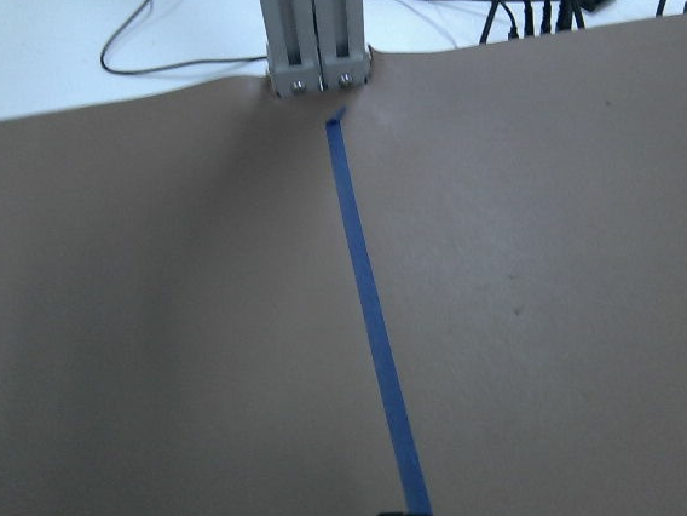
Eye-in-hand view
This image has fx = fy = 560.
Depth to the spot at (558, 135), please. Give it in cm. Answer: 35.3 centimeters.
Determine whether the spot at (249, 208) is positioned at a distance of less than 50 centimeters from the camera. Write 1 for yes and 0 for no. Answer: 1
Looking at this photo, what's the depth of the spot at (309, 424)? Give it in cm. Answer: 26.4 centimeters.
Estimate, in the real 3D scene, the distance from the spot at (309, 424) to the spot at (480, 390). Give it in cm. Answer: 8.3 centimeters.
